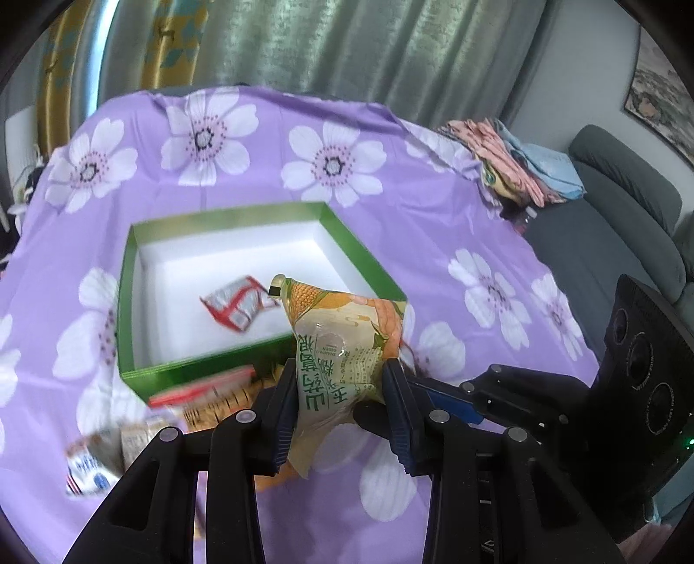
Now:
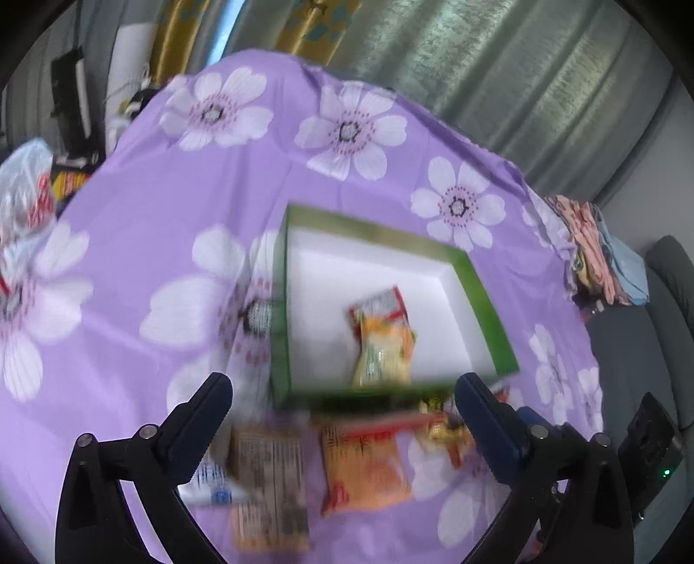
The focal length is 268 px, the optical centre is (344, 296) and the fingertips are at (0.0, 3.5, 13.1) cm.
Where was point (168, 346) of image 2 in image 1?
[71, 377]
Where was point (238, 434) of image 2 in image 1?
[121, 434]
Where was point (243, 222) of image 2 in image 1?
[115, 256]
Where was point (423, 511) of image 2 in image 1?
[331, 484]
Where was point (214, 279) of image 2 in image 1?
[95, 311]
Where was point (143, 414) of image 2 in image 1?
[64, 437]
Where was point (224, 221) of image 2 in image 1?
[98, 261]
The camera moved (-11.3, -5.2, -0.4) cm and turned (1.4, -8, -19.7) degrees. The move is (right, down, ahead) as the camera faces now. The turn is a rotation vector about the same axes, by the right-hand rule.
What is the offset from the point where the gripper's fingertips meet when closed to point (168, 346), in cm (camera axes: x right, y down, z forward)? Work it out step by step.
Same point in image 1: (71, 377)
Lens distortion: too large to triangulate
Estimated depth ≈ 19.5 cm
Right of the camera ≈ -15.5 cm
Down from the camera ≈ 4.4 cm
Offset = (right, down, depth) - fingertips = (-15.5, 4.4, 19.5) - (0.0, 3.5, 13.1) = (-15.5, 0.9, 6.4) cm
Between the fingers? no
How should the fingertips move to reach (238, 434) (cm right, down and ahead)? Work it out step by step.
Same point in image 1: (121, 434)
Lens distortion: too large to triangulate
Estimated depth ≈ 17.0 cm
Right of the camera ≈ -7.9 cm
Down from the camera ≈ 10.3 cm
Offset = (right, down, depth) - fingertips = (-7.9, 10.3, 17.0) - (0.0, 3.5, 13.1) = (-7.9, 6.8, 3.9) cm
Between the fingers? no
